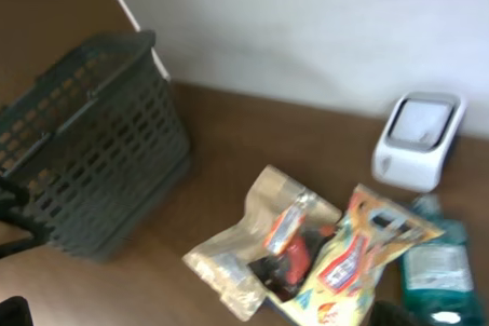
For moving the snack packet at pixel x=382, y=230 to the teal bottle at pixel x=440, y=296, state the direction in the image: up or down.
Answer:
Down
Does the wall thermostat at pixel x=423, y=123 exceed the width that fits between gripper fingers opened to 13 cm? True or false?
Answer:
False
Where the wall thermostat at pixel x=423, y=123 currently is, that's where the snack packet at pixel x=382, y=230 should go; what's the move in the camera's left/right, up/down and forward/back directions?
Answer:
Right 9.9 cm; up 14.6 cm; forward 7.3 cm
